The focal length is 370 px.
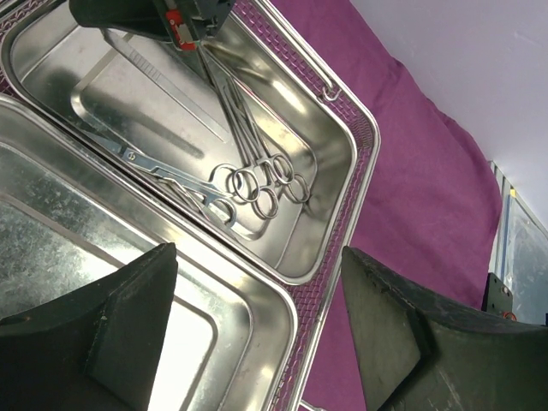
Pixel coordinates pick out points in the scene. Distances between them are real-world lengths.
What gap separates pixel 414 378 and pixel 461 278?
0.481 meters

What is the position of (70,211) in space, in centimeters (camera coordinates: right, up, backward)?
(-12.5, -0.3, -22.2)

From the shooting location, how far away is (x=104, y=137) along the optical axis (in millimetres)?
247

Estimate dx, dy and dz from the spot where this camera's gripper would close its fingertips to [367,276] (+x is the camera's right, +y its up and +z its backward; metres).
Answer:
(0.035, -0.003, 0.038)

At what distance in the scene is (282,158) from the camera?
1.119ft

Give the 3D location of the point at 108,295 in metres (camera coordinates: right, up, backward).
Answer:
(-0.040, -0.022, -0.088)

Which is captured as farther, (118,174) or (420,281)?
(420,281)

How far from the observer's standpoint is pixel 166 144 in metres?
0.273

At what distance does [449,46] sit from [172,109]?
42.9 centimetres

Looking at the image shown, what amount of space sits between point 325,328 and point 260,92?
8.72 inches

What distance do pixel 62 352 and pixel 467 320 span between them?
0.248 ft

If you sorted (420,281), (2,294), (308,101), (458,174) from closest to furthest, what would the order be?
(2,294) → (308,101) → (420,281) → (458,174)

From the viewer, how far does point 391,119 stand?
47.7 cm

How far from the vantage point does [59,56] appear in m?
0.238

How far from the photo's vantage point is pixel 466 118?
607 mm

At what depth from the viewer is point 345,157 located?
1.105 feet

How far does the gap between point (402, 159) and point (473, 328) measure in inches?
17.08

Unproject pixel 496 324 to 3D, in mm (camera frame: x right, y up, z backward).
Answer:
(41, -22, -69)

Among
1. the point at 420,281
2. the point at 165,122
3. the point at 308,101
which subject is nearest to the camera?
the point at 165,122

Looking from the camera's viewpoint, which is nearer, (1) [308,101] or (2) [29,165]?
(2) [29,165]

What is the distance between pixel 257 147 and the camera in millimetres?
320

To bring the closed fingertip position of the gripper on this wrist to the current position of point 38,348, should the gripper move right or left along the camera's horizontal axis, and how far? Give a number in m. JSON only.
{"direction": "left", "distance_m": 0.030}

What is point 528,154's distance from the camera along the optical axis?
62.0 centimetres

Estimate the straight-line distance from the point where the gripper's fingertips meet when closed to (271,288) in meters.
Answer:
0.109

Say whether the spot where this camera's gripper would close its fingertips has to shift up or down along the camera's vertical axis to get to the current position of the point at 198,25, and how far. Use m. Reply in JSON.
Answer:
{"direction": "up", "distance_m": 0.099}

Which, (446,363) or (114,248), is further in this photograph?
(114,248)

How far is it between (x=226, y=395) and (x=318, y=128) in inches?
9.29
